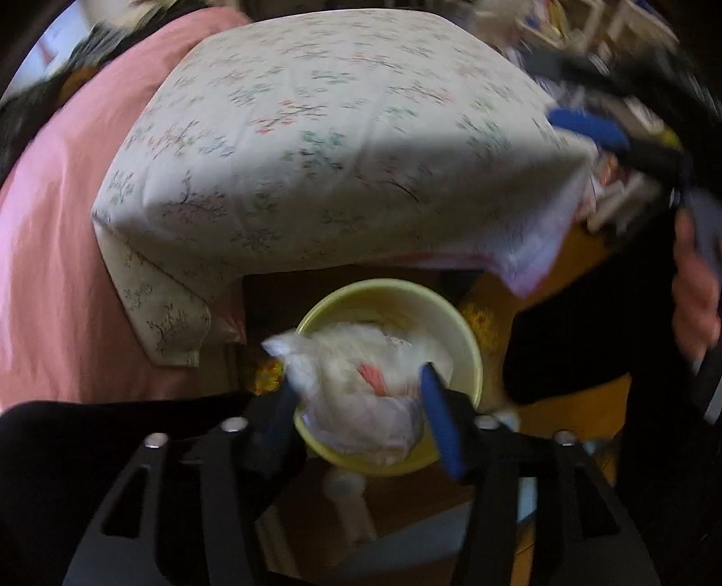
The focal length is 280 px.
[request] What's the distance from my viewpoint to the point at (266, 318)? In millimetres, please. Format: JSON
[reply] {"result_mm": 509}
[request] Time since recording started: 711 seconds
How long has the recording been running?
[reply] 711 seconds
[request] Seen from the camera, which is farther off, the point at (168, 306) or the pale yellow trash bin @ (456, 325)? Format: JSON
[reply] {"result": "pale yellow trash bin @ (456, 325)"}
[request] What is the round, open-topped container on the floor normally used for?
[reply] Holding rubbish
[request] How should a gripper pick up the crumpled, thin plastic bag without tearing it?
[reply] Pinch gently and lift slowly
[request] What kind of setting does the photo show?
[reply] It shows a cluttered indoor room with a brown floor.
